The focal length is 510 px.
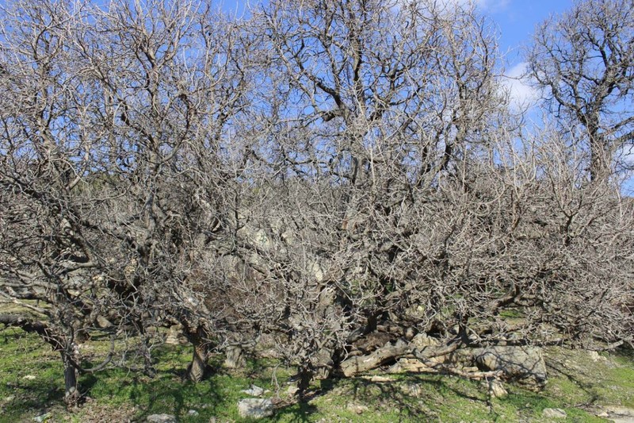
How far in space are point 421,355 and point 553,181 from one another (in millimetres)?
3174

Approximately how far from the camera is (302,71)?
9141 millimetres

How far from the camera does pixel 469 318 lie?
6895mm

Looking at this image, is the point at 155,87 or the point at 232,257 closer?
the point at 155,87

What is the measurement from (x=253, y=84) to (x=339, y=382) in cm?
531

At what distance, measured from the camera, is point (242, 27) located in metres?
9.14

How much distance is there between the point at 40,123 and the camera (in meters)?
5.84

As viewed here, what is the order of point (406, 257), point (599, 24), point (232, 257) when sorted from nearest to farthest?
point (406, 257) → point (232, 257) → point (599, 24)

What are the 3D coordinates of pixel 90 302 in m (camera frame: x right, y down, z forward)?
(-3.29, 1.32, 7.45)

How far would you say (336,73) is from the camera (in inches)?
356

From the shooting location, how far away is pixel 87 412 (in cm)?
698

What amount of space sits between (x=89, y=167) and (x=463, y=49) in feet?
20.1

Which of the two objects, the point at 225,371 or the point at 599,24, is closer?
the point at 225,371

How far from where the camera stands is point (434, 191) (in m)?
7.56

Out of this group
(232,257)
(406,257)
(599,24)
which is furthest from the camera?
(599,24)

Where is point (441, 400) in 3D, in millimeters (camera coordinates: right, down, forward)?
(2034, 3093, 8398)

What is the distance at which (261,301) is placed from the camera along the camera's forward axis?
7625 millimetres

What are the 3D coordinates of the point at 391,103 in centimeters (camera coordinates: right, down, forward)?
(125, -182, 865)

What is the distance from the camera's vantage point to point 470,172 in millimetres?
7840

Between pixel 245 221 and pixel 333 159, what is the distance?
201 cm

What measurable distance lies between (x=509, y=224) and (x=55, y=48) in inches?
243

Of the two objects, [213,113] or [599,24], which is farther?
[599,24]

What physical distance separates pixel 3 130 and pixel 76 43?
173cm
